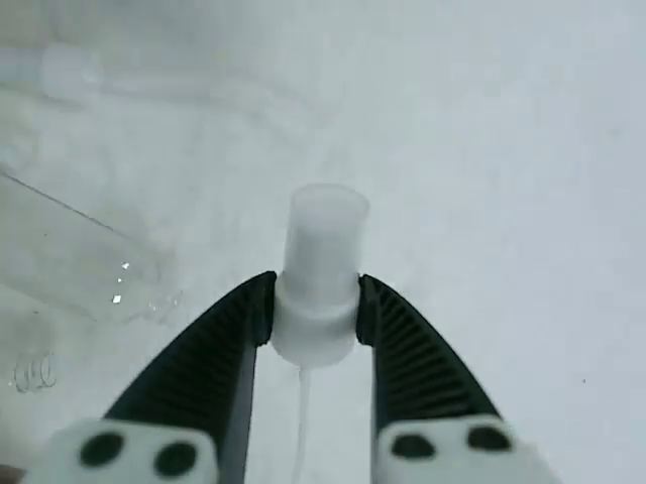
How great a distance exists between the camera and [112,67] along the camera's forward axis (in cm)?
21.0

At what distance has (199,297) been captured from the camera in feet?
0.779

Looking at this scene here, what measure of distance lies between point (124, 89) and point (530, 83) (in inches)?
7.92

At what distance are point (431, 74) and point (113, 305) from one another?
20.0 centimetres

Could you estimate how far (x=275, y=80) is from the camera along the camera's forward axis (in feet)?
0.732

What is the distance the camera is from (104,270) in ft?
0.753

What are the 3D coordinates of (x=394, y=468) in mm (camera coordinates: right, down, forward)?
(10, 36, 72)

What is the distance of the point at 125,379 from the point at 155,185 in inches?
4.17

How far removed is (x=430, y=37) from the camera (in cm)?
22.7

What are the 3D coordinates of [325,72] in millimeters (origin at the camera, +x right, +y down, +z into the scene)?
(-3, -84, 225)

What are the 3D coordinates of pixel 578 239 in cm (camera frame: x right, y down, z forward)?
(14.1, -0.2, 26.1)

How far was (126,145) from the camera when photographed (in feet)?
0.714

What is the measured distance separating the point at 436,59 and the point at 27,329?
24.8cm

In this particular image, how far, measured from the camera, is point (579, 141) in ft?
0.812

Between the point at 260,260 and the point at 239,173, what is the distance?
0.151 feet

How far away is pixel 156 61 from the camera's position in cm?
21.3

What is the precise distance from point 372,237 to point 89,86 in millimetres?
154

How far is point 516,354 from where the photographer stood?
27.2cm
